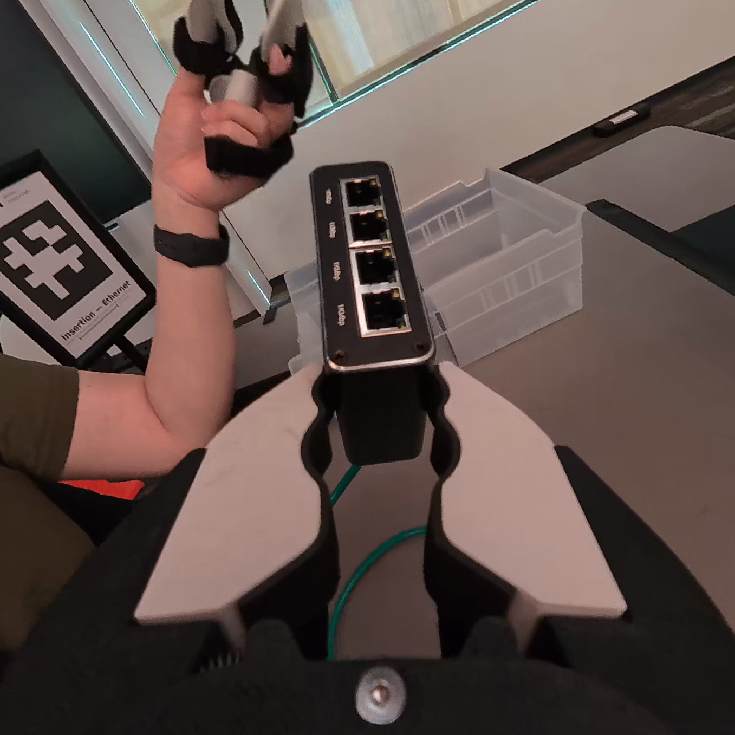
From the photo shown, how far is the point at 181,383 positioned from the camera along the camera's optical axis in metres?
0.42

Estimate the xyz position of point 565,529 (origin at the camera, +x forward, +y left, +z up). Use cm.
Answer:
(7.2, -3.4, -2.8)

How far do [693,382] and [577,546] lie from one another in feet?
1.04

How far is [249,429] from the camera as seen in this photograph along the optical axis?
0.10 meters

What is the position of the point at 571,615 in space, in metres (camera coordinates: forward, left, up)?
(0.059, -0.029, -0.036)

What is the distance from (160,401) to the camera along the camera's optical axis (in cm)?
43.5

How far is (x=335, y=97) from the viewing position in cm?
256.1

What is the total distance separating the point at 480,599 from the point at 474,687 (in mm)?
18

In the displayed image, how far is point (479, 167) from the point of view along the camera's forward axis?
9.061ft

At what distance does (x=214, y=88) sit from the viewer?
36.8cm

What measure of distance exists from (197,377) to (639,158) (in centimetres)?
63.2

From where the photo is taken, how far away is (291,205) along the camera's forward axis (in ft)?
9.15

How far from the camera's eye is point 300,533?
0.07 m

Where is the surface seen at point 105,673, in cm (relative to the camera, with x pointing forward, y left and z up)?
(5.5, 3.3, -4.0)

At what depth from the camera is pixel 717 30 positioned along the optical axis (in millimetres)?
2474

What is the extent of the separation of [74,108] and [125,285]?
63.8 cm
